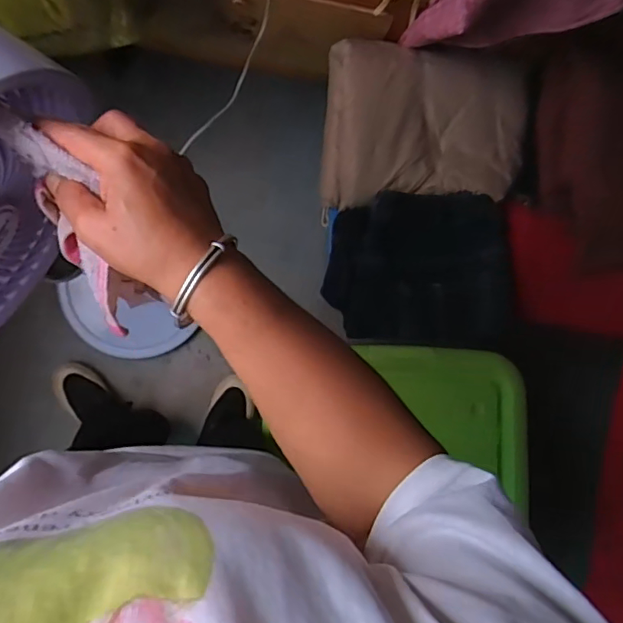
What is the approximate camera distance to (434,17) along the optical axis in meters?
0.766

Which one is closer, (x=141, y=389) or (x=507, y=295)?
(x=507, y=295)

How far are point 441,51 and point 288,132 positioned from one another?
17.31 inches

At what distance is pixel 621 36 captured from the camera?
0.802m

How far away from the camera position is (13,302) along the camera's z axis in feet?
1.634

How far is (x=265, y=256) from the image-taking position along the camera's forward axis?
54.02 inches

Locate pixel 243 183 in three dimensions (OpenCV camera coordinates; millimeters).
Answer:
(-164, -310, 1324)

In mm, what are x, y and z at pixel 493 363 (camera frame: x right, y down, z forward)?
(314, 91, 945)

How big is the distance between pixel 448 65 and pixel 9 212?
2.421 feet

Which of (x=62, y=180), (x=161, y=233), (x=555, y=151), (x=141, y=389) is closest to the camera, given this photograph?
(x=161, y=233)

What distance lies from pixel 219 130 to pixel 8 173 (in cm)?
95.3

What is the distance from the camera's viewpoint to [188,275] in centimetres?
30.5

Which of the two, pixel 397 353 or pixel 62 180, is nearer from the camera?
pixel 62 180

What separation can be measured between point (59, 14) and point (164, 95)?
0.716 meters

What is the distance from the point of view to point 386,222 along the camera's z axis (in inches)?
34.40

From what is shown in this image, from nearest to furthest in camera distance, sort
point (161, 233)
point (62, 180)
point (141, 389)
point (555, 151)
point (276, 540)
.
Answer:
point (276, 540) → point (161, 233) → point (62, 180) → point (555, 151) → point (141, 389)

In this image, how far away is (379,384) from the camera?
331 millimetres

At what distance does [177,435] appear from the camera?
129.2 centimetres

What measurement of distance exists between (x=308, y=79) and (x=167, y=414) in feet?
2.654

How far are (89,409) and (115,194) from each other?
988mm

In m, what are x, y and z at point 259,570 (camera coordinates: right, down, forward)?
(-0.020, 0.103, 0.215)

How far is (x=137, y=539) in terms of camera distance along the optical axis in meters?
0.229
